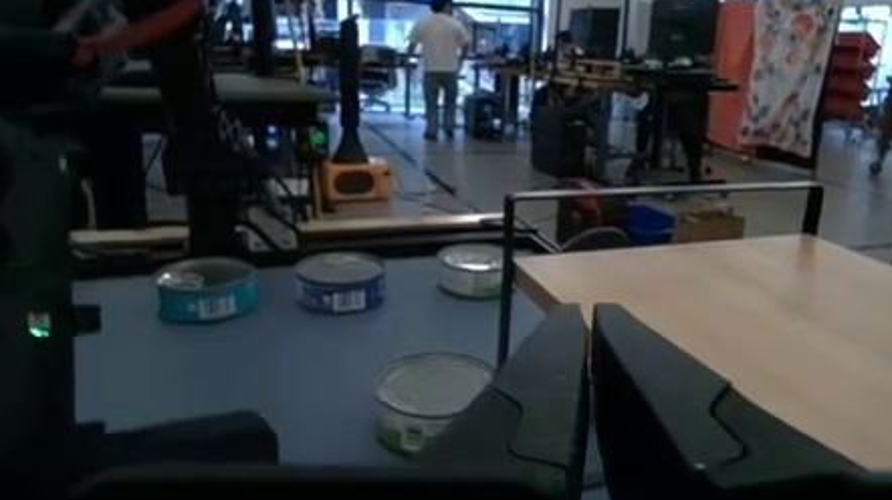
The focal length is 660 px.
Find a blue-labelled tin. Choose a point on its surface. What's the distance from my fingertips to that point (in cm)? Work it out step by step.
Where the fingertips would meet: at (586, 332), depth ~ 10.9 cm
Blue-labelled tin: at (340, 277), depth ~ 61.2 cm
Forward = object depth - fingertip depth = 61.2 - 10.9 = 50.3 cm
Right of the fingertips ~ -18.0 cm
Down from the fingertips ~ 3.5 cm
Distance = sqrt(forward**2 + right**2 + down**2) = sqrt(50.3**2 + (-18.0)**2 + 3.5**2) = 53.5 cm
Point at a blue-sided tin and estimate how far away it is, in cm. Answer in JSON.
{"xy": [208, 293], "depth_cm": 56.9}
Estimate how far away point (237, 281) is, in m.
0.588
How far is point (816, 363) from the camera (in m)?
0.233
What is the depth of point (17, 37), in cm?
22.2
